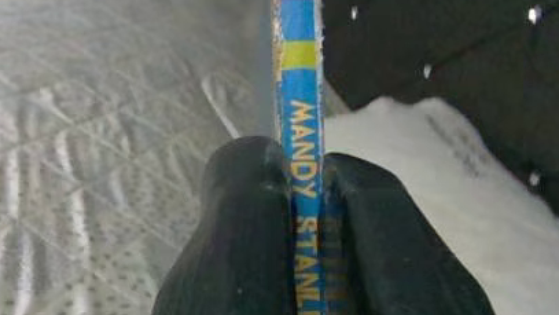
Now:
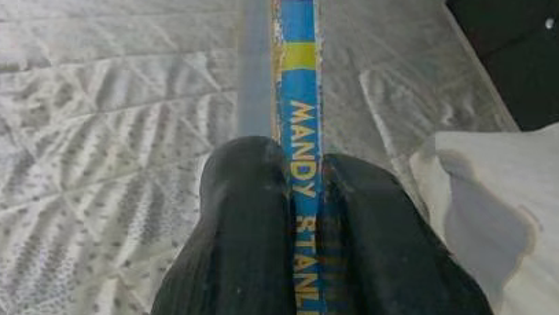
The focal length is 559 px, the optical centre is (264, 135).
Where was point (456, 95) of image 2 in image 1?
hidden
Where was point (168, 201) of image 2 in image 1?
[50, 246]
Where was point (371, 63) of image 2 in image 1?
[209, 70]
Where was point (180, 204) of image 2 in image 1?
[64, 246]
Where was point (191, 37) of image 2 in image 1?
[31, 74]
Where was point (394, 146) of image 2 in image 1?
hidden
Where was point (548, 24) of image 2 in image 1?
[353, 12]
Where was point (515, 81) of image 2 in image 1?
[336, 66]
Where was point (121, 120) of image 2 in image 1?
out of view
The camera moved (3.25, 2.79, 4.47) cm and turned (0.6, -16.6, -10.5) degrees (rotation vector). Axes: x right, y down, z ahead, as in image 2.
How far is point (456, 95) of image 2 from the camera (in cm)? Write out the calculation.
Match in image 1: hidden, so can't triangulate
Depth ~ 103.1 cm
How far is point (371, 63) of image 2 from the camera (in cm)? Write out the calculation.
Match in image 1: (209, 70)
Lens distortion: small
With the camera's turn undone = (209, 70) rotated by (-0.6, 16.6, 10.5) degrees = (384, 81)
Parallax in y = 81 - 63 = 18 px
Pixels from centre = 81 - 135 = -54 px
Depth = (focal length * move down - pixels from centre * move ahead) / parallax = (559 * 2.79 - (-54) * 4.47) / 18 = (1559.61 - (-241.38)) / 18 = 1800.99 / 18 = 100.1 cm
